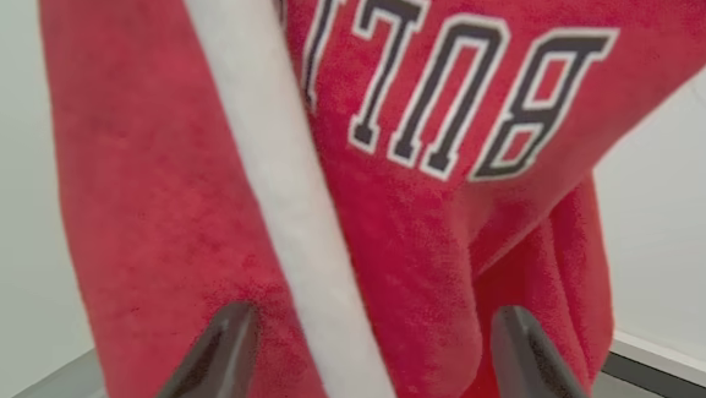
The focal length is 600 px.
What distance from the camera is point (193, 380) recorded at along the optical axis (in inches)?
3.42

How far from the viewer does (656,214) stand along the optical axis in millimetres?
606

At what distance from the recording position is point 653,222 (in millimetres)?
611

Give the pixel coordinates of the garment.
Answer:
(459, 102)

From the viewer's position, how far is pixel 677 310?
2.065 feet

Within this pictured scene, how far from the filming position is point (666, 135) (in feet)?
1.857
